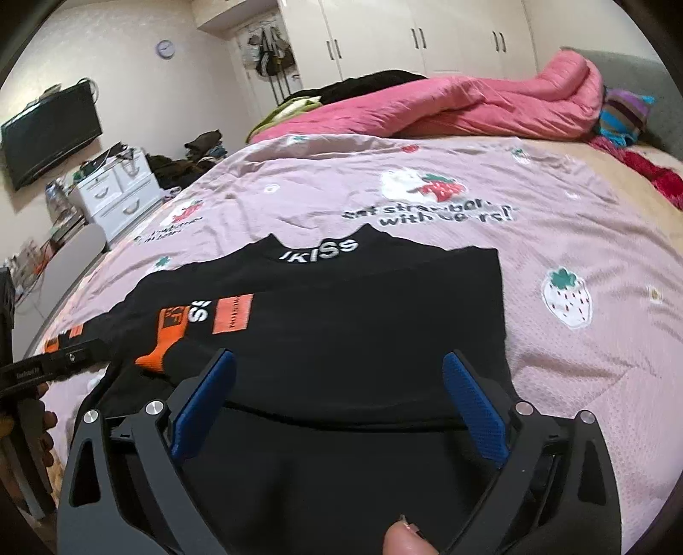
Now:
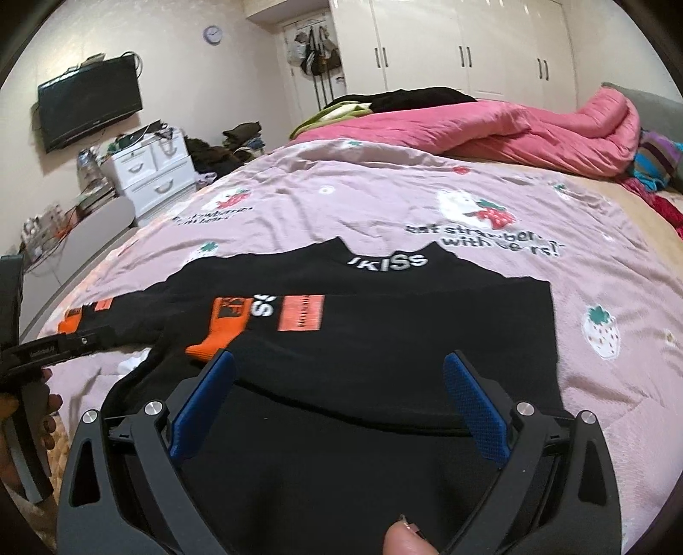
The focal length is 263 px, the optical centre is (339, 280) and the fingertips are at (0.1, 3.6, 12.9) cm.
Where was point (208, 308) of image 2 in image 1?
[155, 320]
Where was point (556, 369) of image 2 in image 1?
[505, 346]
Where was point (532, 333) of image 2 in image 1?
[475, 308]
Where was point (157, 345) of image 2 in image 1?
[113, 361]
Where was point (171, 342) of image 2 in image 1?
[124, 357]
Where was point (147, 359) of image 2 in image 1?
[106, 375]
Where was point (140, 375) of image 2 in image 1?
[101, 391]
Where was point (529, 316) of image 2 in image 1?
[470, 289]
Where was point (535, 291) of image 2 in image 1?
[480, 261]
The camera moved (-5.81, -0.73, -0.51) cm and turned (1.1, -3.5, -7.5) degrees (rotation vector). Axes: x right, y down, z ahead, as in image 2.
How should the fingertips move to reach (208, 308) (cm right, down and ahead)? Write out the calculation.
Same point in image 1: (155, 320)
Lens distortion: too large to triangulate
Depth ≈ 27.0 cm
Right of the camera ≈ -14.8 cm
Down from the camera ≈ 3.1 cm
Offset = (right, down, depth) - fingertips = (-14.8, 3.1, 27.0) - (0.1, 3.6, 12.9) = (-14.9, -0.5, 14.1) cm
If I closed now, would that point be between the fingertips? no
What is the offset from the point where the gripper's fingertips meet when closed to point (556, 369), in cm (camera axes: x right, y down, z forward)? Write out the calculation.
Same point in image 1: (505, 346)
Lens distortion: too large to triangulate
Depth ≈ 14.7 cm
Right of the camera ≈ 17.4 cm
Down from the camera ≈ 7.1 cm
Offset = (right, down, depth) - fingertips = (17.4, 7.1, 14.7) - (0.1, 3.6, 12.9) = (17.3, 3.5, 1.8) cm
If I closed now, would that point be between the fingertips? no
